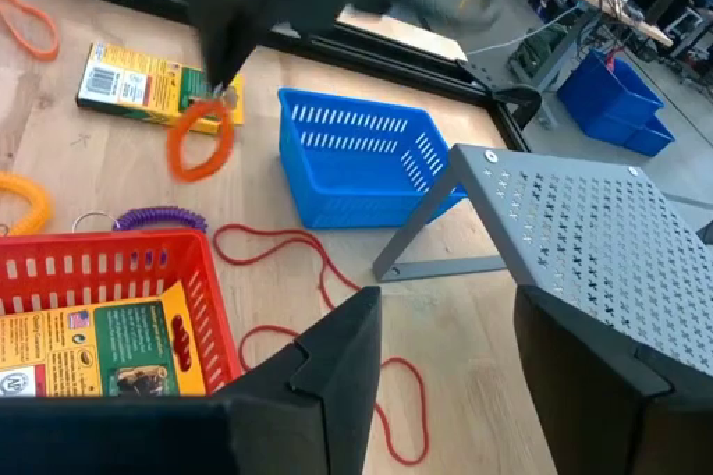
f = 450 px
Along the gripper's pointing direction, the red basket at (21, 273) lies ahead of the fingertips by 0.094 meters.
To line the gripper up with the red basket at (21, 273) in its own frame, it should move 0.193 meters left and 0.040 meters down.
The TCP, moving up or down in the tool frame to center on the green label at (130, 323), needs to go 0.079 meters down.
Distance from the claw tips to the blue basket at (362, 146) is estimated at 0.351 meters.
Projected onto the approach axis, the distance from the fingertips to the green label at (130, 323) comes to 0.112 meters.
